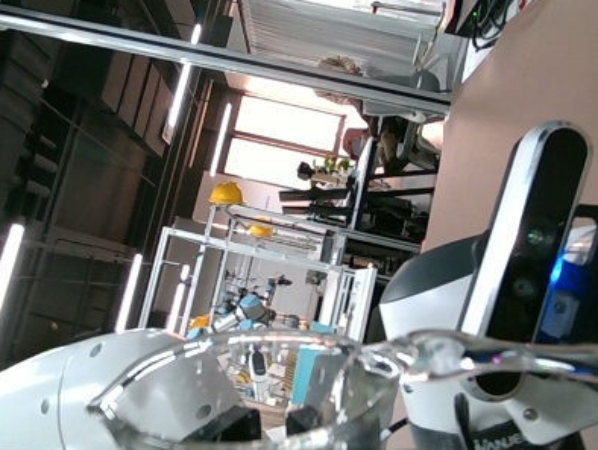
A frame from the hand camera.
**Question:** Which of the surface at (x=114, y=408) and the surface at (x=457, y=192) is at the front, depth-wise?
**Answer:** the surface at (x=114, y=408)

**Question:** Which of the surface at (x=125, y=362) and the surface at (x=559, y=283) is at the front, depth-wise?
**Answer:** the surface at (x=559, y=283)

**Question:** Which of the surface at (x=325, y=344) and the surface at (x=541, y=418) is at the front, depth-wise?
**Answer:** the surface at (x=325, y=344)

